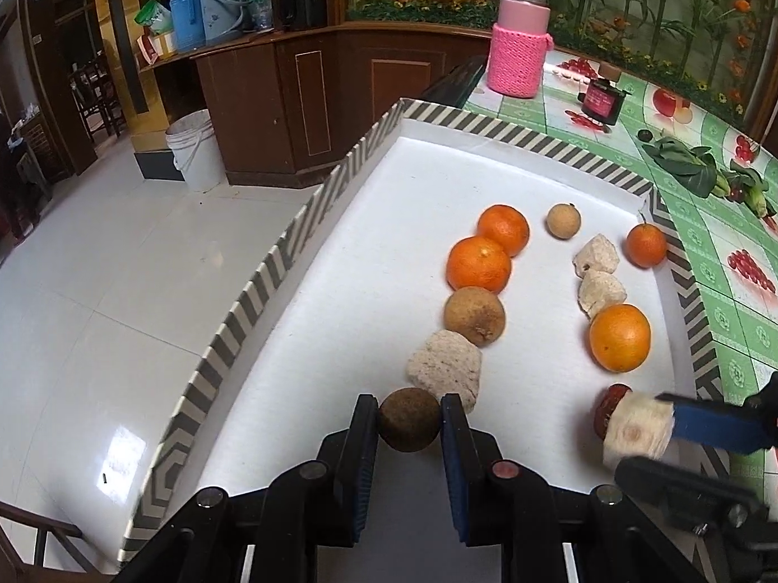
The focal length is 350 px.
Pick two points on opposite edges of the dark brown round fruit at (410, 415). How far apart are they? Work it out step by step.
Physical size ≈ 2.3 cm
Edge pixels: (410, 387), (410, 452)
Size in pixels = 452 - 387 = 65 px
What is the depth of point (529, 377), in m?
0.154
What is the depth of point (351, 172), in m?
0.189
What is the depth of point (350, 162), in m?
0.182
